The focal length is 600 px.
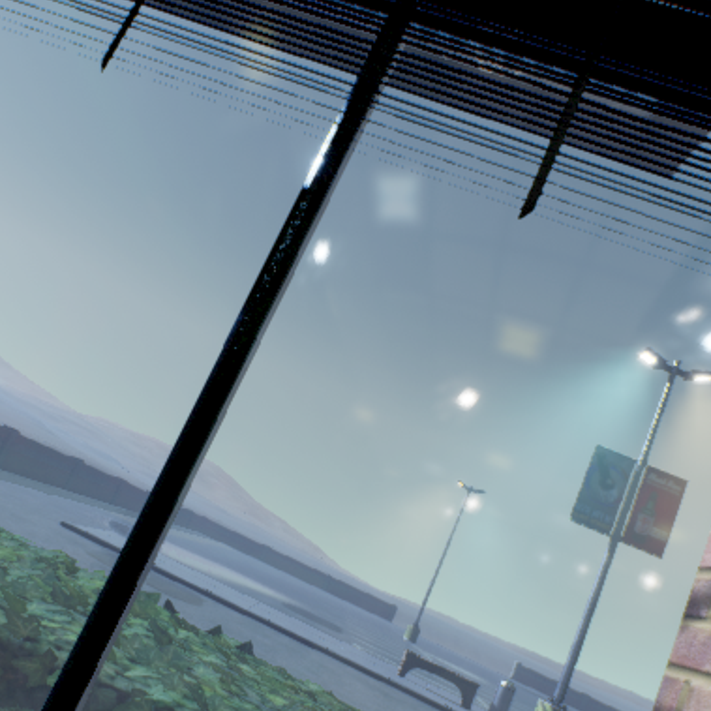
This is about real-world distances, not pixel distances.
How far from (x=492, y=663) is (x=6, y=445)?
5368 centimetres

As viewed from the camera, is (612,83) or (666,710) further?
(666,710)

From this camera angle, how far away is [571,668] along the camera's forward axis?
44.8 ft

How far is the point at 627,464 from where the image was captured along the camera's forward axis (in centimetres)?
1556

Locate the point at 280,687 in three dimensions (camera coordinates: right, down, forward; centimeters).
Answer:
(-22, 99, 164)

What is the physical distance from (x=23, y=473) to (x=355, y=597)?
37277mm

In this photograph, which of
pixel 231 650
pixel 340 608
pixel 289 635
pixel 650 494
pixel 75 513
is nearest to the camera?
pixel 231 650

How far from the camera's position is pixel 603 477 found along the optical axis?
15.4 m

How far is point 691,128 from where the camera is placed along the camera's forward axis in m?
2.99

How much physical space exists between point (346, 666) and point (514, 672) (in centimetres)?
4642

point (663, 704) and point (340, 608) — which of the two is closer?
point (663, 704)

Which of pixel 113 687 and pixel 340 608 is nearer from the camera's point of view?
pixel 113 687

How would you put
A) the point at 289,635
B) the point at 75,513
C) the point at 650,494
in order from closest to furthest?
the point at 289,635
the point at 650,494
the point at 75,513

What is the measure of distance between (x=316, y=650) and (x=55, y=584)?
12.0 meters

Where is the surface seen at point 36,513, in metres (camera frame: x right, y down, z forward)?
(-7.47, 3.68, 12.87)

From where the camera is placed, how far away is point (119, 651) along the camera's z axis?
124 cm

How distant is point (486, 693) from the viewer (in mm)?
21997

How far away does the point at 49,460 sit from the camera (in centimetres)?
2339

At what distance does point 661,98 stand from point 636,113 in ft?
7.22

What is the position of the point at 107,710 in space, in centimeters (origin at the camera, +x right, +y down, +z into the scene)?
(-47, 68, 102)

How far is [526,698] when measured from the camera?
30.5 m

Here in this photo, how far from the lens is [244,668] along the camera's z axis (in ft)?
5.32

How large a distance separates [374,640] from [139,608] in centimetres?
2266
